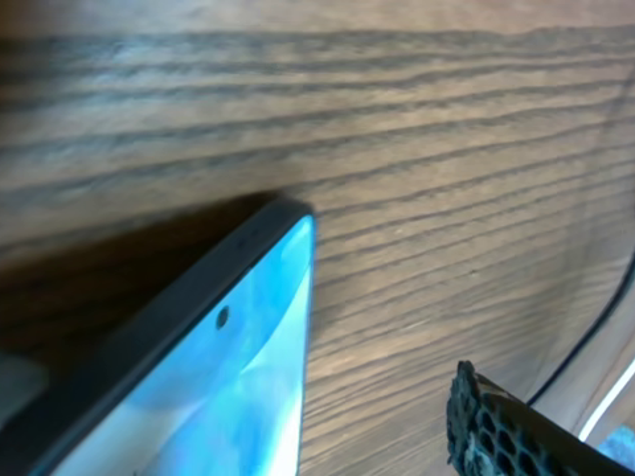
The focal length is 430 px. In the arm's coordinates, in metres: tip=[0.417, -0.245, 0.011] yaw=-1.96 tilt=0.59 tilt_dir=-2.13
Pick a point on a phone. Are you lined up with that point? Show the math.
Phone: at (180, 402)
Going straight down, the gripper lands at: (254, 333)
Gap right in the picture ≈ -0.027 m
Gap up in the picture ≈ 0.023 m, after correcting for the viewing angle (in raw pixels, the point is below the landing spot)
Picture right, in the arm's axes = (cos(yaw), sin(yaw)) = (cos(-1.96), sin(-1.96)) = (-0.379, -0.925)
Picture up, in the arm's axes = (-sin(yaw), cos(yaw)) = (0.925, -0.379)
Move = gap right × picture right + gap up × picture up = -0.027 × (-0.379, -0.925) + 0.023 × (0.925, -0.379) = (0.032, 0.016) m
Goal = tip + move = (0.417, -0.245) + (0.032, 0.016) = (0.449, -0.229) m
Distance to move = √(0.032² + 0.016²) = 0.036 m
Lined up (within 0.02 m)? 0.036 ≥ 0.02, so no
